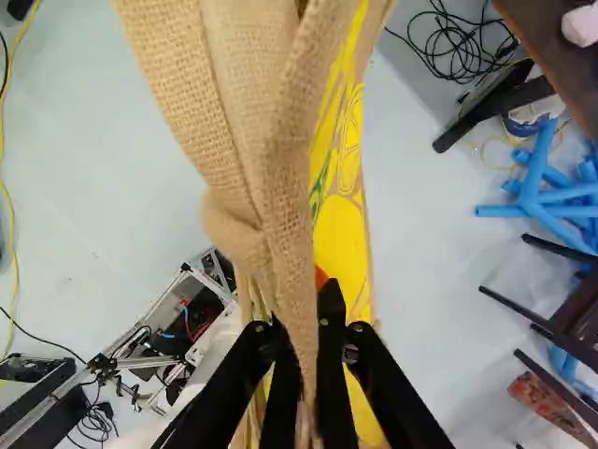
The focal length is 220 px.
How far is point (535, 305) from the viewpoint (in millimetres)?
1243

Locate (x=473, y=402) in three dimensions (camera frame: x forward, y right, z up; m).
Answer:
(1.397, 1.066, -1.089)

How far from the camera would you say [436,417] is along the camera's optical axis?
1422 mm

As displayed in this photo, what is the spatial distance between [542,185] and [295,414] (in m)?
1.616

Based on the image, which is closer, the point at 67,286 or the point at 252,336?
the point at 252,336

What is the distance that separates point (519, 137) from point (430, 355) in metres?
1.256

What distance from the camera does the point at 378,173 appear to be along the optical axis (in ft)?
3.660

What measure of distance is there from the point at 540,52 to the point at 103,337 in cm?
214.2

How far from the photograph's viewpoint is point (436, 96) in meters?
1.040

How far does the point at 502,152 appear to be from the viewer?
3.542 ft

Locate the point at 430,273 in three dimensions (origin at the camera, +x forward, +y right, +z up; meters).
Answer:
(1.217, 0.673, -0.221)

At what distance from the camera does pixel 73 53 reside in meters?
1.005

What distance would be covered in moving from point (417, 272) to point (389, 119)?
0.806 m

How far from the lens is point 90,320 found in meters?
1.261

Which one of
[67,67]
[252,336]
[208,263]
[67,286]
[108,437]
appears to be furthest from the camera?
[108,437]

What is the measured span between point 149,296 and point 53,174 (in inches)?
31.26

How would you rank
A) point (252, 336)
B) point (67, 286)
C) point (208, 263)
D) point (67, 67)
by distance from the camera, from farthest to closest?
point (67, 286), point (67, 67), point (208, 263), point (252, 336)

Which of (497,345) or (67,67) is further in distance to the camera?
(497,345)

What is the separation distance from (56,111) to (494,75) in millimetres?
2130

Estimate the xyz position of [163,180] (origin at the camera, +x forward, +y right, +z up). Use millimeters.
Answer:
(1127, -735, 271)

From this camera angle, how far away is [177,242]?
3.909 feet

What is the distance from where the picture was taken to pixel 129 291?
1224 mm

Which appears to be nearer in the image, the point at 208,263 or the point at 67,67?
the point at 208,263
